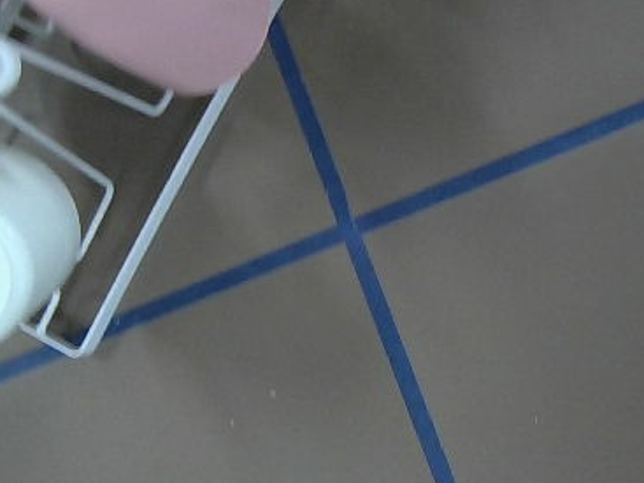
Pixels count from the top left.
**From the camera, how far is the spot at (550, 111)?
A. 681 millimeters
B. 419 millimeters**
B

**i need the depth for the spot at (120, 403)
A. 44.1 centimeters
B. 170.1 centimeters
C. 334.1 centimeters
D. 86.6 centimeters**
A

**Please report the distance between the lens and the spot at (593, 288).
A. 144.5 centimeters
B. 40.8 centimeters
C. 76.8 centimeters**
B

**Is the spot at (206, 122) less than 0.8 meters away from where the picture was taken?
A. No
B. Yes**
B

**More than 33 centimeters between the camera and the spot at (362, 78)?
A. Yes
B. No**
A

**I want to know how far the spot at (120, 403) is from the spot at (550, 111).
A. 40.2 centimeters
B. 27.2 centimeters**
B

